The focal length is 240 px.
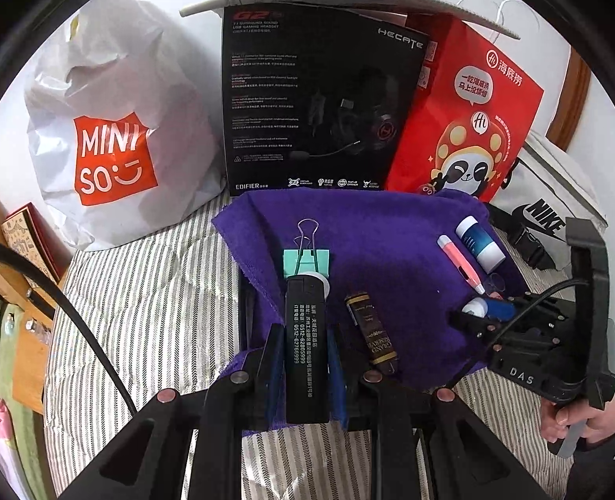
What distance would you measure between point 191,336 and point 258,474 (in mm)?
125

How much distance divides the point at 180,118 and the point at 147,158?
4.4cm

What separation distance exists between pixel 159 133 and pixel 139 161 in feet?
0.09

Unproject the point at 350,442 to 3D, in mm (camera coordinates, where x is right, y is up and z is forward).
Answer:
(33, -141, 134)

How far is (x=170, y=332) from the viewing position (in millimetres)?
174

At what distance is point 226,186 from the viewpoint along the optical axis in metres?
0.30

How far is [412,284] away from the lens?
0.23 m

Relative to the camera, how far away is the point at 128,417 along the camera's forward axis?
118 millimetres

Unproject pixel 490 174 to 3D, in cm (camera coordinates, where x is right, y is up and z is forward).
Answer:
(29.4, 13.0, 29.4)

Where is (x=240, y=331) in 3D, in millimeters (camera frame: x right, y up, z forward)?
(-45, -54, 151)

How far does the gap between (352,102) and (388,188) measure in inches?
5.32

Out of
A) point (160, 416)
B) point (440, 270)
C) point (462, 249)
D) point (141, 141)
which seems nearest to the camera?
point (160, 416)

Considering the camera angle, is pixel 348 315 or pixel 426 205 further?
pixel 426 205

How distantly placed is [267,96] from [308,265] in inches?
6.76

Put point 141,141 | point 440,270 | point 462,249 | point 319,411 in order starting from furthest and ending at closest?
point 462,249
point 440,270
point 141,141
point 319,411

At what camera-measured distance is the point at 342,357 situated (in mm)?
86

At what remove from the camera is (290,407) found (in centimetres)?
9.2

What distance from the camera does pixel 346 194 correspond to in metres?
0.26

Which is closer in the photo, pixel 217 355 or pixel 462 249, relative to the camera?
pixel 217 355

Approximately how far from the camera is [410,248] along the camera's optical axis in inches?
10.25

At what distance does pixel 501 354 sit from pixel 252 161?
296 mm

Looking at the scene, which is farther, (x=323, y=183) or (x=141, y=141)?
(x=323, y=183)

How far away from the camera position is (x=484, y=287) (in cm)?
22.7
